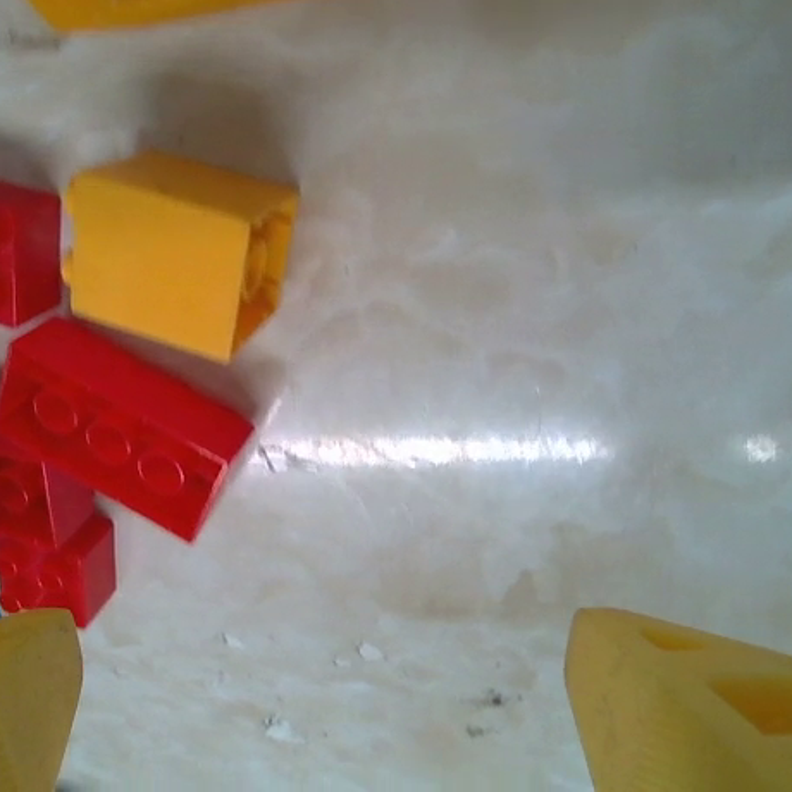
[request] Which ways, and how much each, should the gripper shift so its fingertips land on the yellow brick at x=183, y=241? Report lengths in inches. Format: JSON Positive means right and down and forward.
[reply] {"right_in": -1.1, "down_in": -1.6, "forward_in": 2.6}
